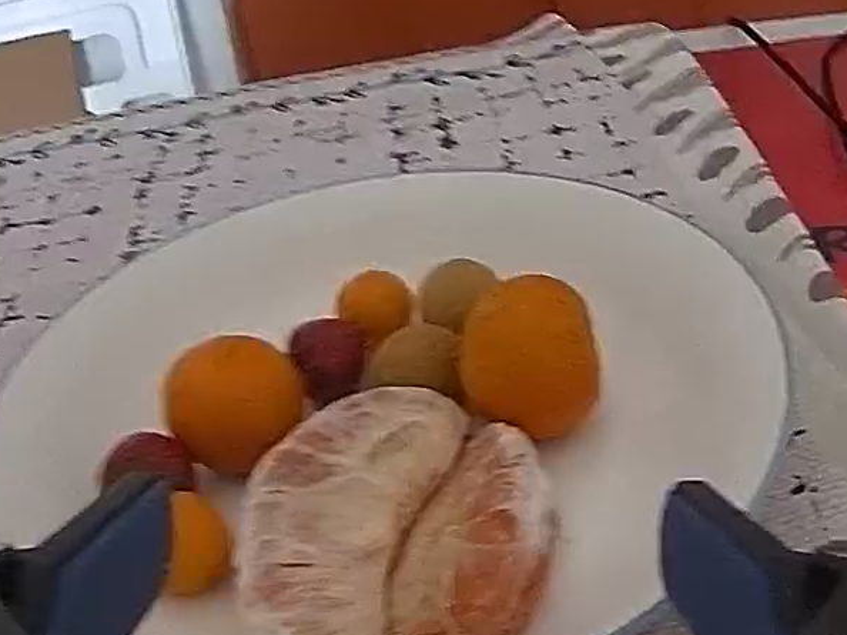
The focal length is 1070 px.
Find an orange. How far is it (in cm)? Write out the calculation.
Location: (526, 344)
Edge pixels: (461, 358), (598, 358)
Span in pixels = 598 - 461 = 137 px
True span ≈ 3.5 cm
Distance from the camera = focal length · true span / span in pixels = 1070 · 3.5 / 137 = 27.3 cm
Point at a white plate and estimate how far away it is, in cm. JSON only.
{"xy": [693, 351], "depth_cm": 26.8}
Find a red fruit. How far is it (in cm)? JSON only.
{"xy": [328, 351], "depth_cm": 29.5}
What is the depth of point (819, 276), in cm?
30.4
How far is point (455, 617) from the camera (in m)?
0.211
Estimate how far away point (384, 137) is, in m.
0.454
